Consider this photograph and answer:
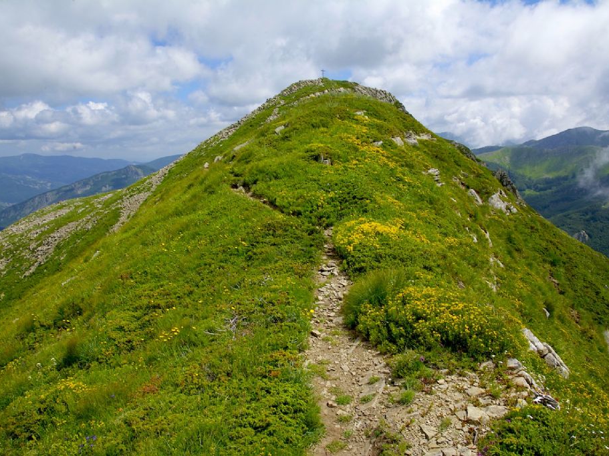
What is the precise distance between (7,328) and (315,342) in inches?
805

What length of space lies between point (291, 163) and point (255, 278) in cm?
1396

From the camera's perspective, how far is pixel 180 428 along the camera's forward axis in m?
8.65

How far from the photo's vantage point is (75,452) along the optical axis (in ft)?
28.7

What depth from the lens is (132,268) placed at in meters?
19.1

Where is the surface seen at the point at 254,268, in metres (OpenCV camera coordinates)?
(-2.44, 1.96, 16.74)

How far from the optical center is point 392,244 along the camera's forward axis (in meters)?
17.4

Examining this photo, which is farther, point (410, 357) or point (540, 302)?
point (540, 302)

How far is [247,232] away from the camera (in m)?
19.6

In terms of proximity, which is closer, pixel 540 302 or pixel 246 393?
pixel 246 393

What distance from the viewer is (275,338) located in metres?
11.8

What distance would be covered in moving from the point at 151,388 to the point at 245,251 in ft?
28.2

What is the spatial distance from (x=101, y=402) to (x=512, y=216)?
47.6m

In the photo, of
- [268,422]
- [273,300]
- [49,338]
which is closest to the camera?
[268,422]

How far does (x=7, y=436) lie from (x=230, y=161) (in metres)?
27.9

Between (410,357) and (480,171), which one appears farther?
(480,171)

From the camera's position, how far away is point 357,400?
32.1 ft

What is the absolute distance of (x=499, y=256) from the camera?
2932 centimetres

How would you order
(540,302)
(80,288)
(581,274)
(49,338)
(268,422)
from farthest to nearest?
1. (581,274)
2. (540,302)
3. (80,288)
4. (49,338)
5. (268,422)

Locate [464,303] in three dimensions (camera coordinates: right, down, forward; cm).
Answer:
(608, 285, 1253)

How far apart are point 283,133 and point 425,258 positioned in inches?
934

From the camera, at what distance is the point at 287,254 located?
58.2ft

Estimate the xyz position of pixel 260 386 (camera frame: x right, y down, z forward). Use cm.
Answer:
(-125, 452, 973)
